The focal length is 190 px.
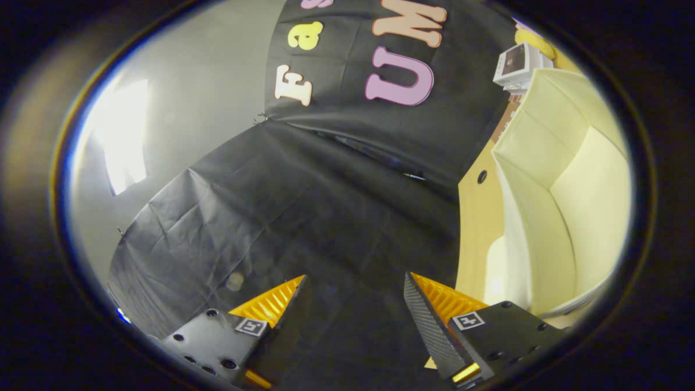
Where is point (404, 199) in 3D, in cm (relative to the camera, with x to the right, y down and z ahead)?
(27.0, 2.3, 87.8)

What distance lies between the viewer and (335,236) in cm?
69.4

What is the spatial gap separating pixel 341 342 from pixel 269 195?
0.711 metres

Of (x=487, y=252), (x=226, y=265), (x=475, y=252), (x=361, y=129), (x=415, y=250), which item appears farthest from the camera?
(x=361, y=129)

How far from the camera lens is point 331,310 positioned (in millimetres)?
502

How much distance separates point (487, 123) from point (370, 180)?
0.665 meters

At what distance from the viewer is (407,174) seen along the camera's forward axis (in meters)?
1.004

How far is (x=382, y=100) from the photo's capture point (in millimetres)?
805

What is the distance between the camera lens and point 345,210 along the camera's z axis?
2.561ft

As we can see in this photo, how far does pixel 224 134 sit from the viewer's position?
118.0 centimetres

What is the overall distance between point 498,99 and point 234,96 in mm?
1617

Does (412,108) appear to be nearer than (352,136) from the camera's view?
Yes

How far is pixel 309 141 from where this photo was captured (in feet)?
3.436

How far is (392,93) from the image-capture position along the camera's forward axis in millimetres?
761

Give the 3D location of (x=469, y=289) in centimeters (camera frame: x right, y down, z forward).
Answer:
(31.1, 27.5, 35.7)

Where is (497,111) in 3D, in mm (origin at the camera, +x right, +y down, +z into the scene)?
(653, -444, 558)

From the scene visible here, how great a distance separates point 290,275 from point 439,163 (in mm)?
886

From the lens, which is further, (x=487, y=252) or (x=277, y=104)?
(x=277, y=104)

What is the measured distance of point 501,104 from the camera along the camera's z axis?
52.5 centimetres

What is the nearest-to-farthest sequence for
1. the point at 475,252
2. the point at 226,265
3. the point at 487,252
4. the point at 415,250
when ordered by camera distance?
the point at 487,252, the point at 475,252, the point at 226,265, the point at 415,250

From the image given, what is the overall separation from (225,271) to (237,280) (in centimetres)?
6.5

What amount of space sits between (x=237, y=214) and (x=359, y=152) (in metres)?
0.712

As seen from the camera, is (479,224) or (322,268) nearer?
(479,224)
